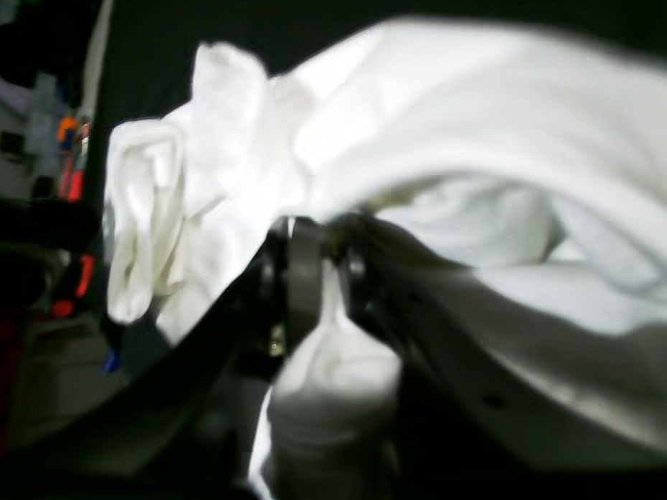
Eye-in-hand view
Compare the depth of the spot at (181, 68) and the spot at (131, 96). Which is farther? the spot at (131, 96)
Need depth of the spot at (325, 21) from the camera. Report lengths in centimeters. No need to be exact. Say it as you would aloud. nineteen centimetres
Report the depth value at the spot at (228, 18). Report lengths in centimeters. No need to be exact. Say it as you would aloud. twenty-six centimetres
Is the spot at (289, 282) less than 20 centimetres out from the lens? Yes or no? yes
Could you estimate how far the spot at (405, 293) is from the camera, in centimeters? No need to be exact. Say it as you would aloud. eight centimetres
Estimate the distance that separates the spot at (289, 282) and the spot at (131, 96). Report lengths in centimeters. No need to be exact. Say it as you would aloud. thirty-nine centimetres
Depth of the spot at (165, 26) from the viewer, in centimeters? No need to be exact. Say it as you would aloud. thirty-four centimetres
